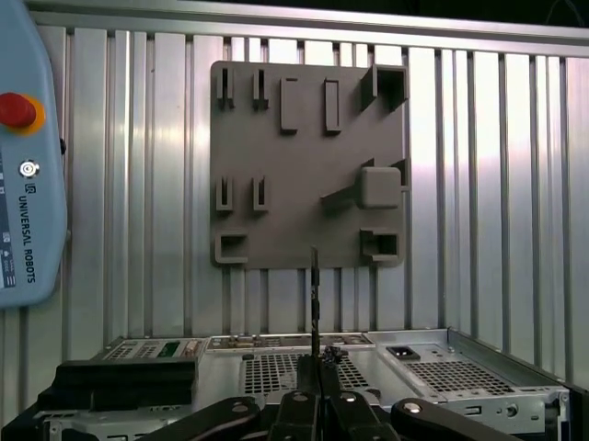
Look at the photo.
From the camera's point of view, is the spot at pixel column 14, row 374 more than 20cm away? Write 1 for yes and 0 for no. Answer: 1
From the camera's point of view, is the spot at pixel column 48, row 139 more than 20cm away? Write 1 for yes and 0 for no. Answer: 1
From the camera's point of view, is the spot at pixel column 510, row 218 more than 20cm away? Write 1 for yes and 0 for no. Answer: 1
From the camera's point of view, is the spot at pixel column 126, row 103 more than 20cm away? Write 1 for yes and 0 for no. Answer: 1
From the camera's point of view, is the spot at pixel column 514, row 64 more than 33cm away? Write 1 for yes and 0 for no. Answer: 1
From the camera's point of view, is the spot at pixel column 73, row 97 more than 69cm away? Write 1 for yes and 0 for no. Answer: 0
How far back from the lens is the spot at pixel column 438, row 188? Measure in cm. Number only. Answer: 41.0
